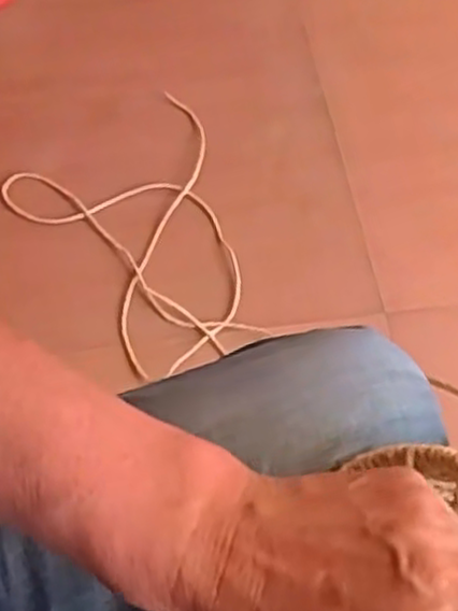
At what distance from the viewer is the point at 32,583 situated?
41.1 centimetres

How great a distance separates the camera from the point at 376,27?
119.8cm

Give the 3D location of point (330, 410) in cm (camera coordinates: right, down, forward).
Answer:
(5.4, 5.5, 42.6)

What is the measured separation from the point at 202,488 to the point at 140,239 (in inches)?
28.79

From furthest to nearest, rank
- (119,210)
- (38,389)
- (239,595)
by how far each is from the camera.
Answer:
(119,210)
(38,389)
(239,595)

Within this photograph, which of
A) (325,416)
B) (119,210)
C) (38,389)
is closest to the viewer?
(38,389)

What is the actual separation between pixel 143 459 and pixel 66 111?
868mm

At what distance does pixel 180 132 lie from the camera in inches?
42.89

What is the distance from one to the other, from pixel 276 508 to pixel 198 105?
2.977ft

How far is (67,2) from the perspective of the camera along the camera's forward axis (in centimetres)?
119.6

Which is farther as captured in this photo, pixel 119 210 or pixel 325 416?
pixel 119 210

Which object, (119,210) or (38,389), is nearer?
(38,389)

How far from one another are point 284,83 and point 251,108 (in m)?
0.063

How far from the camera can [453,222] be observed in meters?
1.071

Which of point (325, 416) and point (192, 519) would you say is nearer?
point (192, 519)

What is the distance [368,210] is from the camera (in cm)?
106.3

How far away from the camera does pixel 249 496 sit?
0.306m

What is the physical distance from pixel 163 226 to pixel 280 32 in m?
0.389

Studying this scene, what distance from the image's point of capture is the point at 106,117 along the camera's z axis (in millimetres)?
1087

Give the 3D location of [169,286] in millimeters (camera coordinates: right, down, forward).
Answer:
(-75, -26, 997)

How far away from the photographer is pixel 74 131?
3.506 feet

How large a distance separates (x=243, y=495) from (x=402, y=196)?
2.744 feet

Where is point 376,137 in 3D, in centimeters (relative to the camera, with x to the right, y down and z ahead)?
(20.8, -23.7, 108.8)
